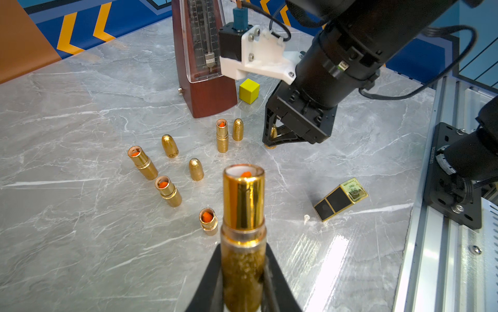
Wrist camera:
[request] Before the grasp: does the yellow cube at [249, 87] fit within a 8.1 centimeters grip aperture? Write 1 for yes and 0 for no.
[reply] 1
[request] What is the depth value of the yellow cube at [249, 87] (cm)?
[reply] Roughly 33.9 centimeters.
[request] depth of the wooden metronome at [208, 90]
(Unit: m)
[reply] The camera is 0.295 meters from the wooden metronome at [208, 90].
